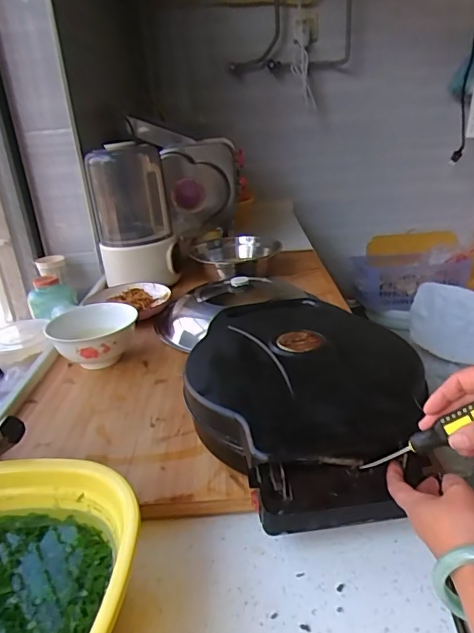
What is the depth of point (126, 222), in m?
1.021
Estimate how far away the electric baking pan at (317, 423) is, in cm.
60.6
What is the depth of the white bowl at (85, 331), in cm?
80.1
